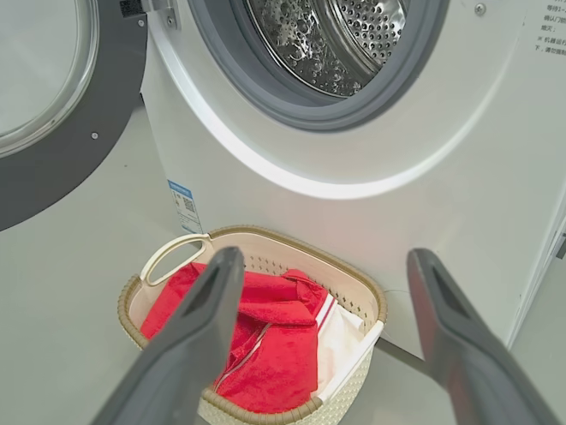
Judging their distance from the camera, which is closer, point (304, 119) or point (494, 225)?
point (494, 225)

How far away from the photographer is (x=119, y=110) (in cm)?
56.0

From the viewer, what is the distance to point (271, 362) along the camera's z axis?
0.49 metres

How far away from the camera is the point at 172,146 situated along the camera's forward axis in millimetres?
689

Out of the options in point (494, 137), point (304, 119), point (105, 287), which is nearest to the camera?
point (494, 137)

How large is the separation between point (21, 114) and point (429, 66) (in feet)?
1.38

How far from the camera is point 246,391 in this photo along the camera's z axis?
0.48 m

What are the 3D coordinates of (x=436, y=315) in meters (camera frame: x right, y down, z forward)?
(0.035, 0.024, 0.093)

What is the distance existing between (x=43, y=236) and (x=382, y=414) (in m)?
0.77

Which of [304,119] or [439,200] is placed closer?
[439,200]

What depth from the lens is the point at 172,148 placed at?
0.69 m

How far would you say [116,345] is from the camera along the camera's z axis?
632mm

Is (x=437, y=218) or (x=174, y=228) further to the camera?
(x=174, y=228)

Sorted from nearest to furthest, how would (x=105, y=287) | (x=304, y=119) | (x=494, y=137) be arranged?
(x=494, y=137) < (x=304, y=119) < (x=105, y=287)

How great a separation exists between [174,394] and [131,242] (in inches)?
33.21

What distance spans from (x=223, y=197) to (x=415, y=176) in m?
0.32

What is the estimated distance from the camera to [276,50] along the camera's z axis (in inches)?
23.23

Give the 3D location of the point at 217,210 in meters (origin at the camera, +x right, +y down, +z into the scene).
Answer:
(-0.105, -0.002, 0.684)

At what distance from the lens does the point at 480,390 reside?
74 mm

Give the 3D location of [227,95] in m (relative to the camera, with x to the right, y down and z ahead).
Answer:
(-0.072, -0.151, 0.574)

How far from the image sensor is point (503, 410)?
2.72 inches

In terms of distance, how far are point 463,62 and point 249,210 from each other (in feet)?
1.15

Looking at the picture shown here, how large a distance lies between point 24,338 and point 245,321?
377 mm
